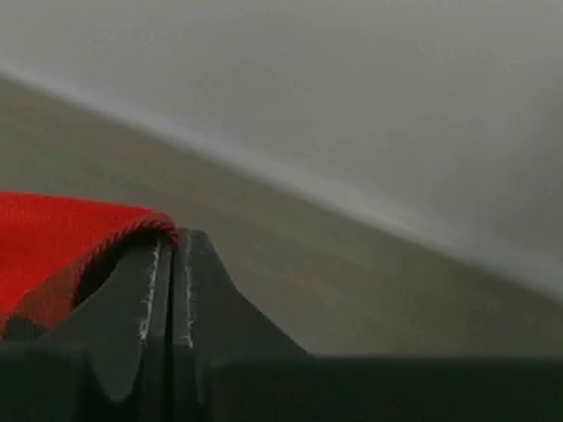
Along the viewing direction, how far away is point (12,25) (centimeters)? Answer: 57.0
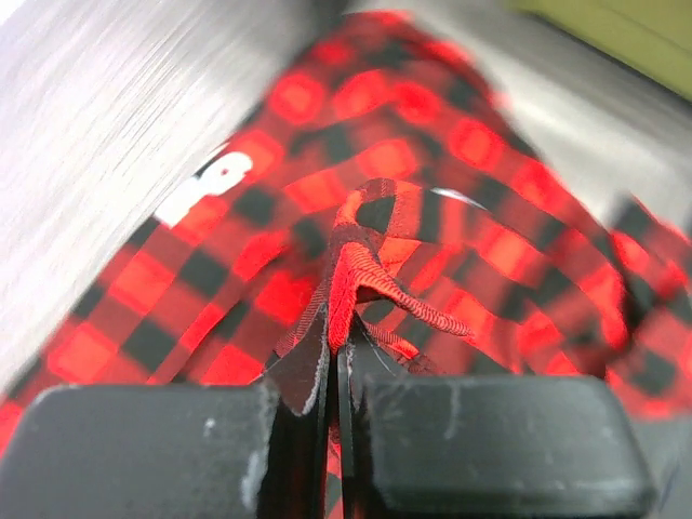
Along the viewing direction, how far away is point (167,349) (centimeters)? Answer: 36.6
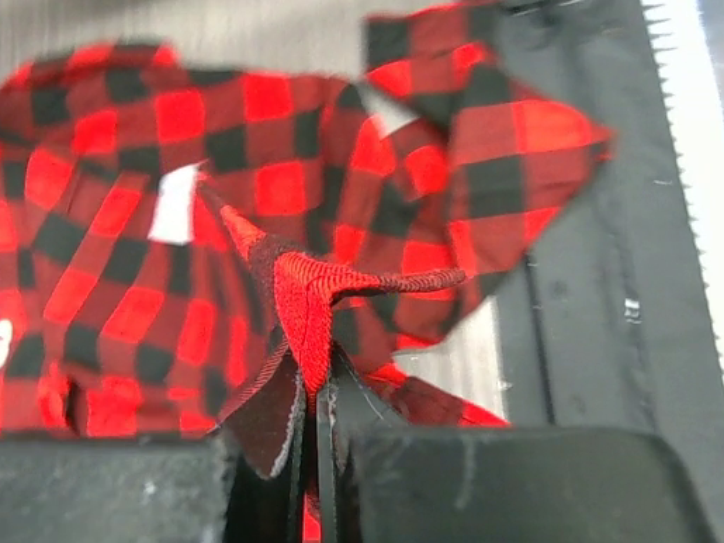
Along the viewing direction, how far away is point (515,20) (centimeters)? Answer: 41.3
